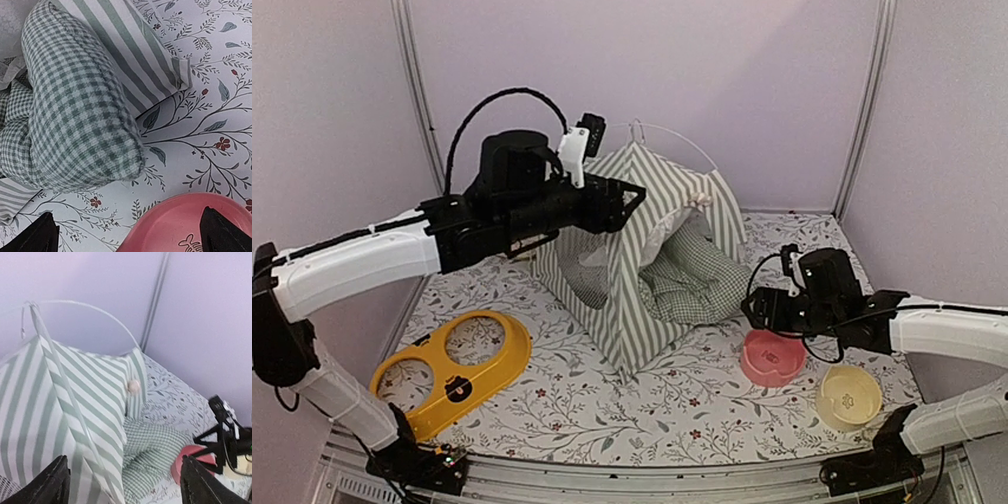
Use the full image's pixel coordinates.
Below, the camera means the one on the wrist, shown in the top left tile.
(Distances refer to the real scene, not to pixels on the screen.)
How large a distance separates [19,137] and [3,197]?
11.4 centimetres

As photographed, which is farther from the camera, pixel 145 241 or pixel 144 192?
pixel 144 192

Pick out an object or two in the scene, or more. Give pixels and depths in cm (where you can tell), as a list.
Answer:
- pink bowl (188,233): 16.5 cm
- cushion (75,113)

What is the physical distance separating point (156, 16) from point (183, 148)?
234 millimetres

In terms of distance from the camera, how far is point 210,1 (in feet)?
0.90

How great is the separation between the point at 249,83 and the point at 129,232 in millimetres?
216

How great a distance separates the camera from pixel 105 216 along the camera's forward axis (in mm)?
212

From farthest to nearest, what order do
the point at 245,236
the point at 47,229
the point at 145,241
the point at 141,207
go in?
the point at 141,207 > the point at 145,241 > the point at 47,229 > the point at 245,236

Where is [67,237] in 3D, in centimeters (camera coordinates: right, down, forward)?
(-7.6, 14.5, 21.7)

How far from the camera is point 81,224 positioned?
0.22 metres

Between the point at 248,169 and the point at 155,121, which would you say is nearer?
the point at 248,169

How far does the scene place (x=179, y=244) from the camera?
16.4cm

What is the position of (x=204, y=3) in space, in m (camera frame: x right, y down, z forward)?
(0.137, -0.214, 0.276)

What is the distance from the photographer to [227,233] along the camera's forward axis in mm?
67

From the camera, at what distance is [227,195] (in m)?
0.17

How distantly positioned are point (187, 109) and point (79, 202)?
176 mm

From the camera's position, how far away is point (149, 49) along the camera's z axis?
16.8 cm

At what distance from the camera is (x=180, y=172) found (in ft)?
0.66
